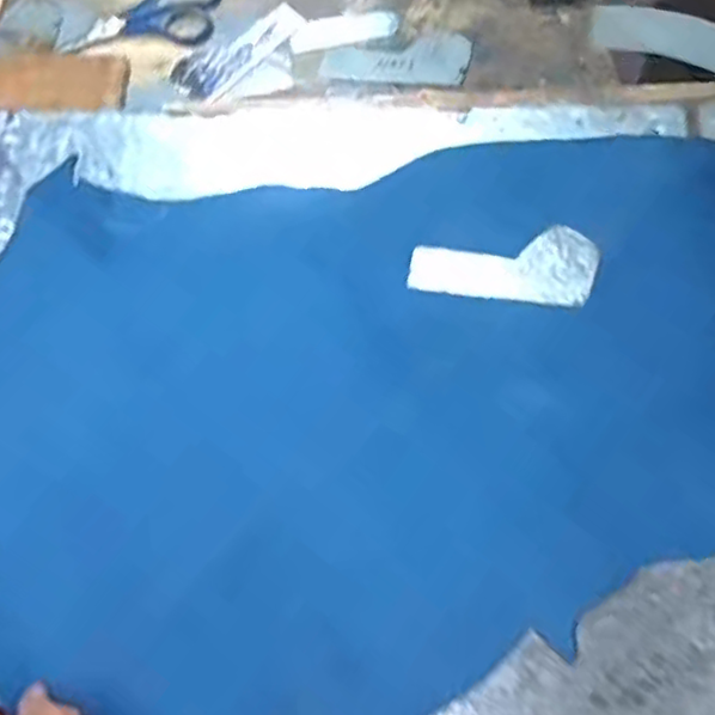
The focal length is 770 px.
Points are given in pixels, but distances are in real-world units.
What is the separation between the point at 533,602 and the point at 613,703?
77mm

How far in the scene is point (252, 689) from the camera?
0.526m

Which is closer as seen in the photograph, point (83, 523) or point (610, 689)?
point (610, 689)

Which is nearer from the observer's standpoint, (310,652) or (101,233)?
(310,652)

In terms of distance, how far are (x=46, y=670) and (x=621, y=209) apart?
486 mm

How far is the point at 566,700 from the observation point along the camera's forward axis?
19.63 inches

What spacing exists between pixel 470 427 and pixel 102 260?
30.8 cm

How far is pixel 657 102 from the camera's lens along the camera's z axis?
57.2cm

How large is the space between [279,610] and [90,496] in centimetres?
15.0

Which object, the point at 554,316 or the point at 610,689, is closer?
the point at 610,689

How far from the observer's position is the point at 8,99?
66.5 cm

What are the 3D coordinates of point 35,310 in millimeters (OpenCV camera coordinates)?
(-244, -39, 609)

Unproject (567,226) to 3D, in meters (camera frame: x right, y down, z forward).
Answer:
(0.156, -0.097, 0.556)

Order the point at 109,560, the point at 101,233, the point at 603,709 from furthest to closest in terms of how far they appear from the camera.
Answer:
the point at 101,233, the point at 109,560, the point at 603,709

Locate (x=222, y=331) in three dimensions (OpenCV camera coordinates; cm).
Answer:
(-10.0, -2.2, 59.1)

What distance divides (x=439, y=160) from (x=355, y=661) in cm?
35.4

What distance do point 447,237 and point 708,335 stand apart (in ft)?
0.646

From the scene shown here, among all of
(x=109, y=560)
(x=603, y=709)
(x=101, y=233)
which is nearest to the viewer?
(x=603, y=709)

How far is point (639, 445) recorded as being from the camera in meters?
0.538

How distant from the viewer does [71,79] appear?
66.5 cm

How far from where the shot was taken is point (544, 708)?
19.66 inches

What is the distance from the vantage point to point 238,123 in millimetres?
630

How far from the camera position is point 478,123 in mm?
600
